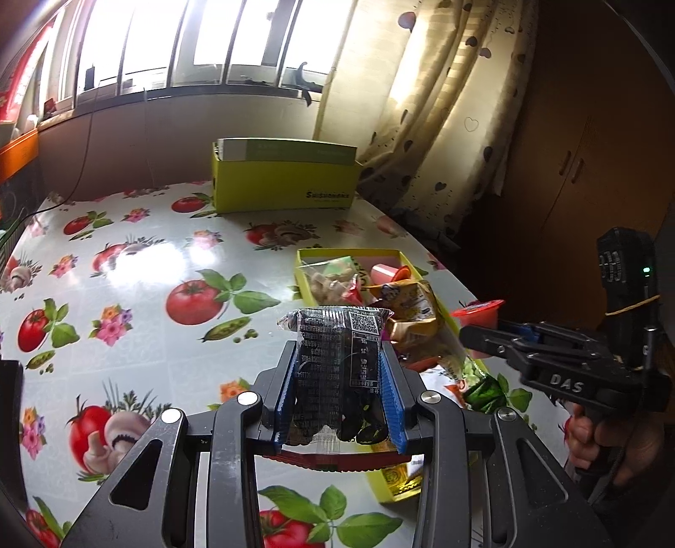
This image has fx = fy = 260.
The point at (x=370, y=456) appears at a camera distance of 95 millimetres.
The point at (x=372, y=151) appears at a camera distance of 664 millimetres.
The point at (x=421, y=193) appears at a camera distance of 855 millimetres.
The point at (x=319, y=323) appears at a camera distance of 114 millimetres.
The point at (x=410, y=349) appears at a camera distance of 261 millimetres.
